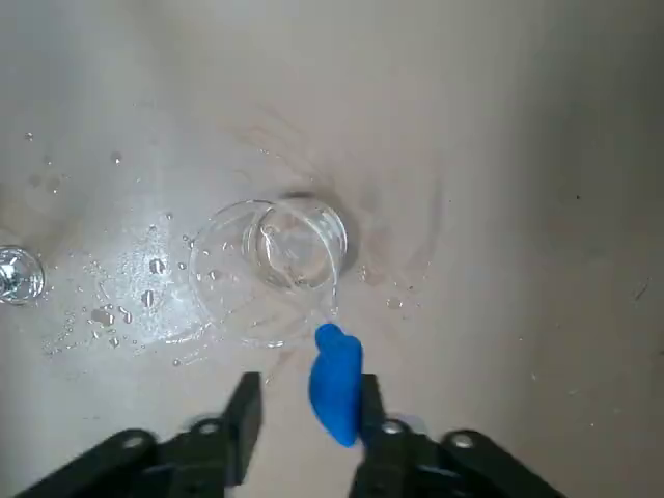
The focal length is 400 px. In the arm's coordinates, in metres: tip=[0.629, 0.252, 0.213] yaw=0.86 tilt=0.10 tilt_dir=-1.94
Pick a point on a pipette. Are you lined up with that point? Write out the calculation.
Pipette: at (335, 381)
Where the gripper would land: (311, 391)
Error right in the picture ≈ 0.011 m
Error up in the picture ≈ 0.012 m
Picture right, in the arm's axes = (cos(yaw), sin(yaw)) = (cos(0.86), sin(0.86)) = (0.652, 0.758)
Picture up, in the arm's axes = (-sin(yaw), cos(yaw)) = (-0.758, 0.652)
Move = error right × picture right + error up × picture up = 0.011 × (0.652, 0.758) + 0.012 × (-0.758, 0.652) = (-0.002, 0.016) m
Goal = tip + move = (0.629, 0.252) + (-0.002, 0.016) = (0.627, 0.268) m
Distance to move = √((-0.002)² + 0.016²) = 0.016 m
Lined up (within 0.02 m)? 0.016 < 0.02, so yes
